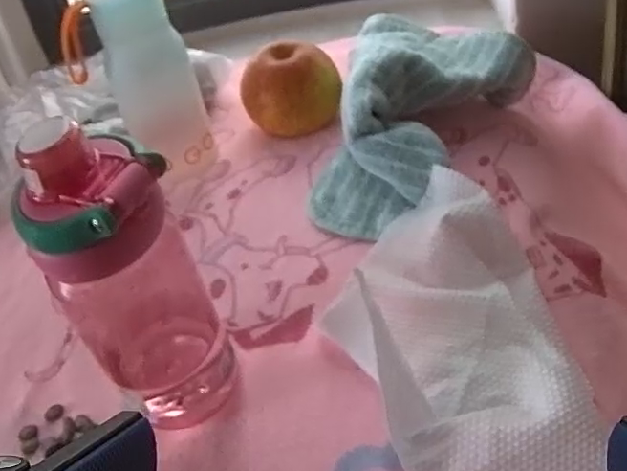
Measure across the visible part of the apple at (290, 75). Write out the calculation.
Real size ≈ 8.1 cm
Edge pixels: (290, 40), (290, 139)
Apparent size = 139 − 40 = 99 px
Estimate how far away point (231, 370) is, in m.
0.393
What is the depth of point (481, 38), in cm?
55.2
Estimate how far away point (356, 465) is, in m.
0.363
